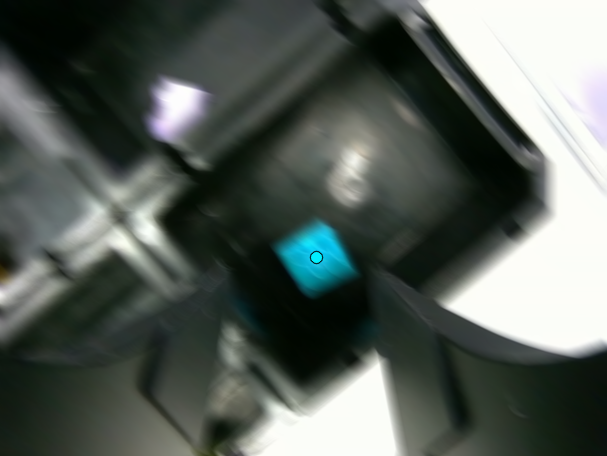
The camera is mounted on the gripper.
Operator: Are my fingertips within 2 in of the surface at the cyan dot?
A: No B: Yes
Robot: A
